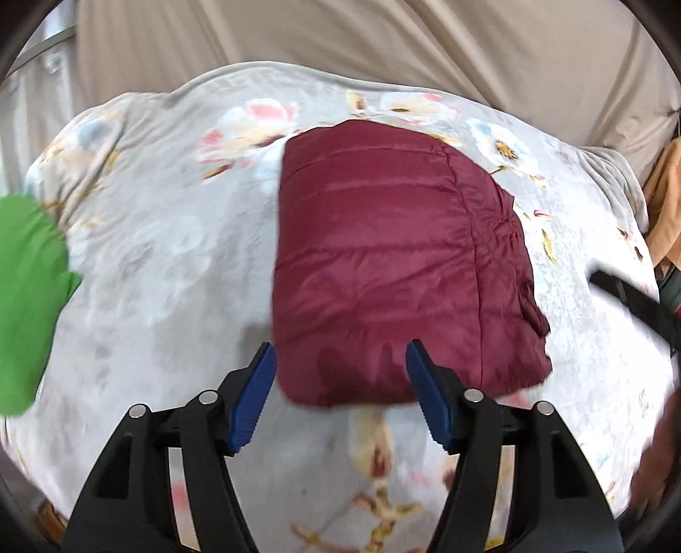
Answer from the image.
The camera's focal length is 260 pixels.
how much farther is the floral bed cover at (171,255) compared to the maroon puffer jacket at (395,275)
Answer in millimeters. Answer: Roughly 108 millimeters farther from the camera.
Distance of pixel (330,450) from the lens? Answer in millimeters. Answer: 191 millimeters from the camera.
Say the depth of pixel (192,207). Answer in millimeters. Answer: Close to 318 millimeters.
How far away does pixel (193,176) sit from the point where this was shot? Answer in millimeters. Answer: 344 millimeters from the camera.
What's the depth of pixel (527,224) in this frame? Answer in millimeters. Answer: Its depth is about 339 millimeters.
